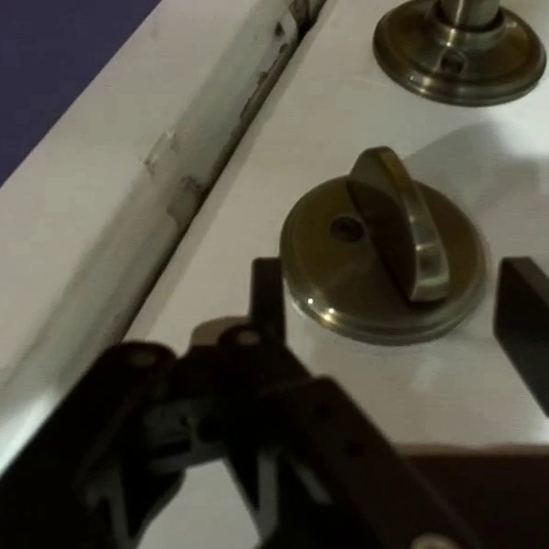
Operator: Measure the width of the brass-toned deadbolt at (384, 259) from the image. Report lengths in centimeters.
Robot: about 6.2cm
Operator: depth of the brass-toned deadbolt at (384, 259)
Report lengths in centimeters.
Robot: about 20.1cm
